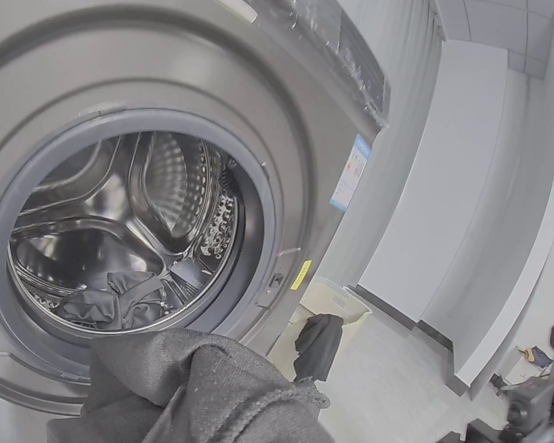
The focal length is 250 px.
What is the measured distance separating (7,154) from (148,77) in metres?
0.118

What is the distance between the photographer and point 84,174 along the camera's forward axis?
351mm

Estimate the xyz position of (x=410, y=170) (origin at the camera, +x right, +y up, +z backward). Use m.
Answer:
(1.311, 0.502, -2.388)

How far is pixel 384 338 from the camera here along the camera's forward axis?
1.695 m

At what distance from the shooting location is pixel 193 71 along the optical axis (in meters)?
0.183

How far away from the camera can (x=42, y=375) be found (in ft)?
0.517

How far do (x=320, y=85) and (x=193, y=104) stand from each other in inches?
6.08

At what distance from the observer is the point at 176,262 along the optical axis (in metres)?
0.557

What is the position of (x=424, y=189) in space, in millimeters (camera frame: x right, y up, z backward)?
(1405, 320, -2293)

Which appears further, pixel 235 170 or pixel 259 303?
pixel 259 303

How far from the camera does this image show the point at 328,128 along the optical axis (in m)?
0.313

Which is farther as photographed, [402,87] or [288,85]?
[402,87]

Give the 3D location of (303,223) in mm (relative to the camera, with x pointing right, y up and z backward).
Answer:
(38, -3, -368)

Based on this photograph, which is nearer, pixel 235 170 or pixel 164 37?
pixel 164 37

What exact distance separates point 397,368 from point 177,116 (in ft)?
5.557

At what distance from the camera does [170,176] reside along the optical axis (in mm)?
503

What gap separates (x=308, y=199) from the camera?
1.156 ft

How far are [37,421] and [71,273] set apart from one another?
13.11 inches

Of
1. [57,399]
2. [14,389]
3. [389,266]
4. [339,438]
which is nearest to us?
[14,389]

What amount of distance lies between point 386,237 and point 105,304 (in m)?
2.515

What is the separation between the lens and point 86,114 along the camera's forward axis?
133 mm

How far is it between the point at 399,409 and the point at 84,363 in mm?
1281

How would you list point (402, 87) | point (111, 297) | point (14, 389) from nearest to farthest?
point (14, 389), point (111, 297), point (402, 87)
